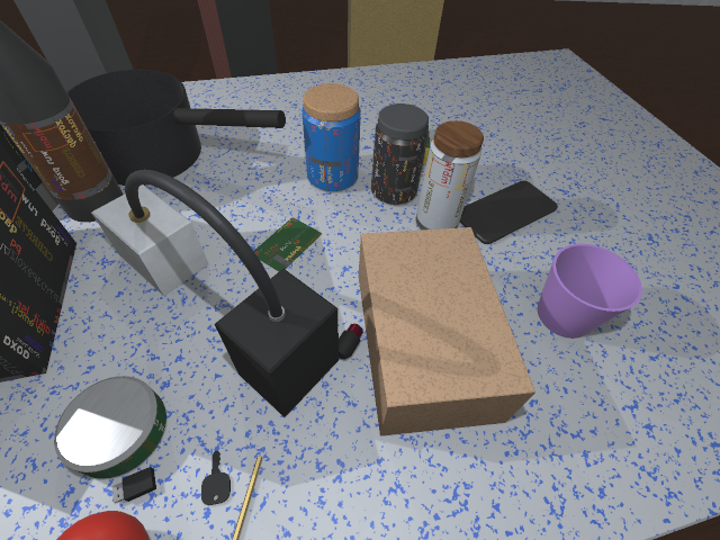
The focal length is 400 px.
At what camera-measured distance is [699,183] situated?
0.657m

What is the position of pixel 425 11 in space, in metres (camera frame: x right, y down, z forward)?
(0.345, -1.354, 2.105)

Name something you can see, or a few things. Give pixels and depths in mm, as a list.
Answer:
- can (110, 428): 355 mm
- plug (135, 485): 351 mm
- jar (331, 136): 531 mm

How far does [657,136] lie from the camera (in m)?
0.739

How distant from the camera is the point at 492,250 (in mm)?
550

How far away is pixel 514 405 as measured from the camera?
363 mm

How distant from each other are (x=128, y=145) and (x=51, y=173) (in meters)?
0.101

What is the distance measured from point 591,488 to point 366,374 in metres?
0.234

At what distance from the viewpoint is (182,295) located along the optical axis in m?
0.486

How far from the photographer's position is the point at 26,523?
33.9 centimetres

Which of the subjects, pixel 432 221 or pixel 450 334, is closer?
pixel 450 334

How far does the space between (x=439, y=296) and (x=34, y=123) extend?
1.563 feet

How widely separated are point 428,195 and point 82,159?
43.3cm

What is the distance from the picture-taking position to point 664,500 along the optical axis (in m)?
0.368

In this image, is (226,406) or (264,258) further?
(264,258)

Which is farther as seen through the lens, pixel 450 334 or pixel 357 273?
pixel 357 273

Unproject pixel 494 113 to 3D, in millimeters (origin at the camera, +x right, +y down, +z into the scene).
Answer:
(258, -301, 769)

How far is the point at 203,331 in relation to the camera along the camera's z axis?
457 mm
